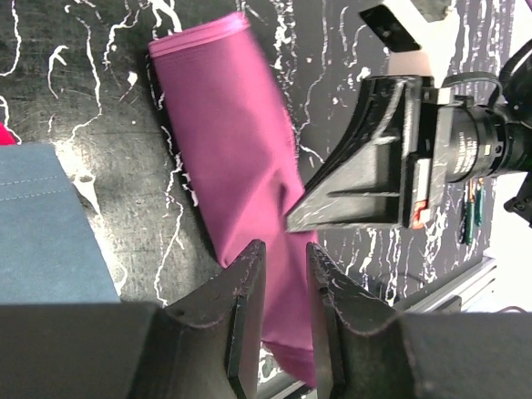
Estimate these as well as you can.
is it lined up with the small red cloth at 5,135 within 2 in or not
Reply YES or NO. NO
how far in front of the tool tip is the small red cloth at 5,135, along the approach 4.3 cm
